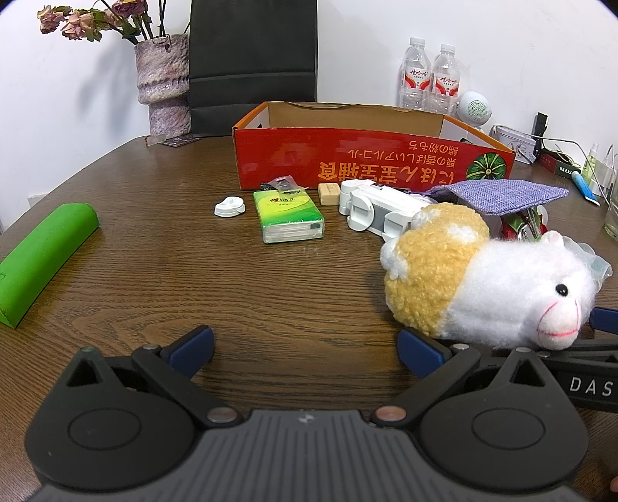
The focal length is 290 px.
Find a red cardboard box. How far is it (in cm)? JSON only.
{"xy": [347, 165], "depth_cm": 28.2}
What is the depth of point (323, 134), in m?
0.260
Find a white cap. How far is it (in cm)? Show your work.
Location: (229, 205)
Endpoints: (214, 206), (245, 206)
Size in pixels = 245 - 214 = 31 px
Actual size ≈ 2.9 cm
Depth = focal length · actual size / size in pixels = 290 · 2.9 / 31 = 27.1 cm
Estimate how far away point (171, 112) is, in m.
0.501
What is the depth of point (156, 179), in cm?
34.6
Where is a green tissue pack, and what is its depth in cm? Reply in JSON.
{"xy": [287, 216], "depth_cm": 22.2}
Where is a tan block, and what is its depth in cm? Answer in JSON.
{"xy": [328, 194], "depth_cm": 27.2}
